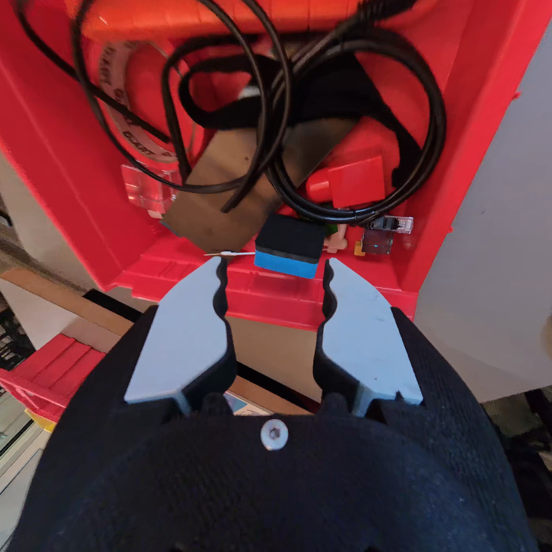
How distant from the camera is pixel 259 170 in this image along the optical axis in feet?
0.551

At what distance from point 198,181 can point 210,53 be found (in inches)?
3.42

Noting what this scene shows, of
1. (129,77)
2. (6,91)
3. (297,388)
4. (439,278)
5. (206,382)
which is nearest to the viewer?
(206,382)

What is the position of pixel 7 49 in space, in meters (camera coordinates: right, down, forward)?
(-0.166, -0.140, 0.143)

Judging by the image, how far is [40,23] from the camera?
0.502 feet

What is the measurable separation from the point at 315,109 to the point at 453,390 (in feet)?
0.547

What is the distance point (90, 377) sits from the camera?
6.5 cm

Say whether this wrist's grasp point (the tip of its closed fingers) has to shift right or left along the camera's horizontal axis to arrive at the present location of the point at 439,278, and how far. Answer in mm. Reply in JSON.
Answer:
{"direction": "right", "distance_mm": 171}

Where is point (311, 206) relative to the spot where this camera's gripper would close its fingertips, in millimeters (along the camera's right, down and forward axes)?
(29, -47, 42)

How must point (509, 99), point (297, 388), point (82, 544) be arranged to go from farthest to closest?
point (297, 388) → point (509, 99) → point (82, 544)

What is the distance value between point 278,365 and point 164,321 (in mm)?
383

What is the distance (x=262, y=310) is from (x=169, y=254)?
0.134m

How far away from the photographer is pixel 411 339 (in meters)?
0.078

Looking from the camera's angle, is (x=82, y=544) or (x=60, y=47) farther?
(x=60, y=47)

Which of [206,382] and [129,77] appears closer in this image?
[206,382]

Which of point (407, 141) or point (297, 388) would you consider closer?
point (407, 141)

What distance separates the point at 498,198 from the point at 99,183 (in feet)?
1.104

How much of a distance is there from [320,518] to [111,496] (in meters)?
0.037

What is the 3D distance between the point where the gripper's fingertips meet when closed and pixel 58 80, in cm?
20.9

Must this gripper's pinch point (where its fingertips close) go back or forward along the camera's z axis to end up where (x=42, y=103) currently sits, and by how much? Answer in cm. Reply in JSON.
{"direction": "forward", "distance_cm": 1.9}

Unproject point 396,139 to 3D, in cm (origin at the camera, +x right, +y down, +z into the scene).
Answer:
(9.1, -10.3, 17.5)

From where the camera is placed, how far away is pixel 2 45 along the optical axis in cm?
14.1

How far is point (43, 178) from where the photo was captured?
6.72 inches

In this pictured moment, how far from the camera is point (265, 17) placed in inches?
4.77

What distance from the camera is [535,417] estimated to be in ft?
4.609

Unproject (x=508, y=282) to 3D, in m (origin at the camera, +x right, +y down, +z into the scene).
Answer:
(0.226, 0.007, 0.225)

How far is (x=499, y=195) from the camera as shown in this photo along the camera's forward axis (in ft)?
0.603
